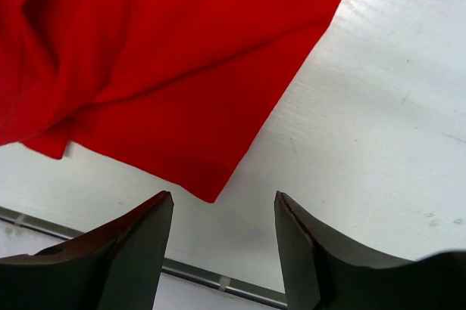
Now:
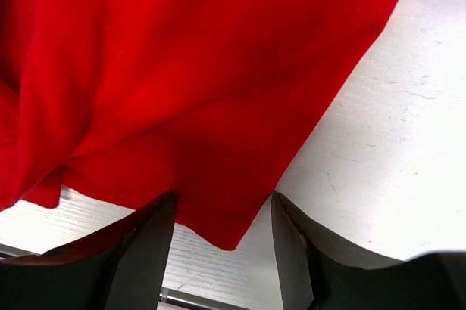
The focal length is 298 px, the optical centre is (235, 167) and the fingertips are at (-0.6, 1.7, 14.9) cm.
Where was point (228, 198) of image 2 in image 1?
[212, 155]
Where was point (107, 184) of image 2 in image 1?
[112, 137]
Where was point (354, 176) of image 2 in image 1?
[312, 141]
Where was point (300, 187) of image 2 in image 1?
[269, 150]
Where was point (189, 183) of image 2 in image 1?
[181, 139]
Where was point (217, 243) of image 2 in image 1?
[199, 194]
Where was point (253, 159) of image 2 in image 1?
[234, 122]
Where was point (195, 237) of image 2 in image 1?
[177, 192]
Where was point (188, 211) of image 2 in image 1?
[175, 167]
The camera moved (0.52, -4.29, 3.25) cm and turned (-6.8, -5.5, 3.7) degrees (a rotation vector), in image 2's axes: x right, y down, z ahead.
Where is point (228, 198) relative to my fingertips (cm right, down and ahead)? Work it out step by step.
Match in image 1: (212, 155)
Lens distortion: small
Corrected for the turn = (212, 155) rotated by (6.8, 5.5, -3.7) degrees = (239, 120)
Shift in y = 120 - 198 = -78 px
Pixels from centre = 120 - 167 = -47 px
Depth = (focal length * move down - pixels from centre * move ahead) / shift = (298 * (-4.29) - (-47) * 3.25) / (-78) = (-1278.42 - (-152.75)) / (-78) = -1125.67 / (-78) = 14.4 cm
Right of the camera = (x - centre x) * depth / focal length = (228 - 235) * 14.4 / 298 = -0.3 cm
Down from the camera = (y - centre y) * depth / focal length = (198 - 167) * 14.4 / 298 = 1.5 cm
From the fingertips = (right, down, depth) - fingertips = (-0.3, 1.5, 14.4) - (-0.6, 1.7, 14.9) = (0.3, -0.2, -0.5) cm
Between the fingers? yes
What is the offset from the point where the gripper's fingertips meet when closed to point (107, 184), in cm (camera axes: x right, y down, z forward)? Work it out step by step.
Match in image 1: (112, 137)
Lens distortion: small
Corrected for the turn = (112, 137) rotated by (6.8, 5.5, -3.7) degrees = (140, 109)
Shift in y = 109 - 184 = -75 px
Pixels from centre = 109 - 167 = -58 px
Depth = (focal length * move down - pixels from centre * move ahead) / shift = (298 * (-4.29) - (-58) * 3.25) / (-75) = (-1278.42 - (-188.5)) / (-75) = -1089.92 / (-75) = 14.5 cm
Right of the camera = (x - centre x) * depth / focal length = (107 - 235) * 14.5 / 298 = -6.2 cm
Down from the camera = (y - centre y) * depth / focal length = (184 - 167) * 14.5 / 298 = 0.8 cm
From the fingertips = (right, down, depth) - fingertips = (-6.2, 0.8, 14.5) - (-0.6, 1.7, 14.9) = (-5.6, -0.9, -0.4) cm
Between the fingers? no
